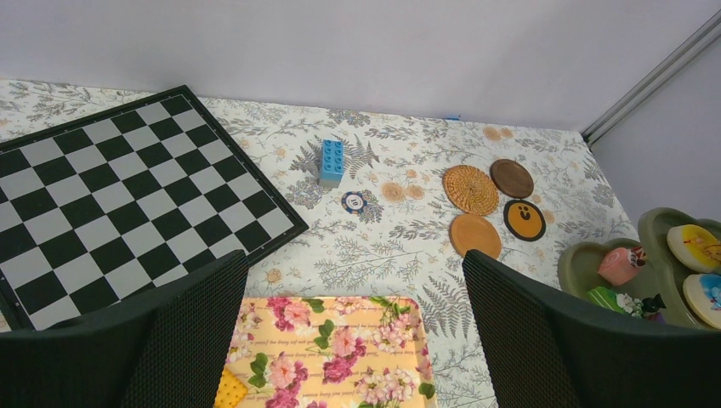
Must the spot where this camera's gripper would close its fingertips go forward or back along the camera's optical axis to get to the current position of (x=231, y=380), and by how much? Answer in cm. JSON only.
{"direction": "forward", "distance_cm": 24.3}

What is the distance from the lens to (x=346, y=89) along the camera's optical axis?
642mm

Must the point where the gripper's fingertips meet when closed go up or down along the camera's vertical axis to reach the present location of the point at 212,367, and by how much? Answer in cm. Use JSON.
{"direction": "down", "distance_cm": 3.1}

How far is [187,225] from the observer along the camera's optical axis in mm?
461

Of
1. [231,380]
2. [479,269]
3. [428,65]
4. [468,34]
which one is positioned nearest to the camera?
[479,269]

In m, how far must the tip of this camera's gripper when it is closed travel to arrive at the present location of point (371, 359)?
0.345

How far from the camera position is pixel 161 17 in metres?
0.483

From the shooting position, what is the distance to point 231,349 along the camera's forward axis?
0.415m

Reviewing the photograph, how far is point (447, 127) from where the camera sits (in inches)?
28.66

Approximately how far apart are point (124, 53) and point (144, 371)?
589mm

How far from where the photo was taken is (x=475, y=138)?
0.729 meters

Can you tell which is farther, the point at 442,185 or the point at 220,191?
the point at 442,185

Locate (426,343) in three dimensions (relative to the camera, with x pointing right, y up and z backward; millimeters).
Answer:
(82, -173, -465)

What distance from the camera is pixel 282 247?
50.1 centimetres

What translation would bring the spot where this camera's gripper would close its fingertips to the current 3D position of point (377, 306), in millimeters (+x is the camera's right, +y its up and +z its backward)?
(23, -113, -340)

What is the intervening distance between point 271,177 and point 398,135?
253 mm

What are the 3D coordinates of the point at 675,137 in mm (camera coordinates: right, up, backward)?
(618, 140, -713)

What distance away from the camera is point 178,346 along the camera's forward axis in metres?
0.092

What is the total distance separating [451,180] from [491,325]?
0.548m

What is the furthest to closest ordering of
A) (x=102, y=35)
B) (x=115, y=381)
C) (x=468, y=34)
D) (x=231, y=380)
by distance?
(x=468, y=34)
(x=102, y=35)
(x=231, y=380)
(x=115, y=381)

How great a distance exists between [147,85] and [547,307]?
0.654 meters

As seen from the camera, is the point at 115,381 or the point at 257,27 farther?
the point at 257,27

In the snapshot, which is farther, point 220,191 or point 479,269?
point 220,191

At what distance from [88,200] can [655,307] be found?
2.696 feet

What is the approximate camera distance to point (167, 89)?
0.581m

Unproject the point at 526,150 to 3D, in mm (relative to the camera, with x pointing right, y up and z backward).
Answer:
(341, 120, -755)

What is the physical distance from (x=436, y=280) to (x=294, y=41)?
41.5cm
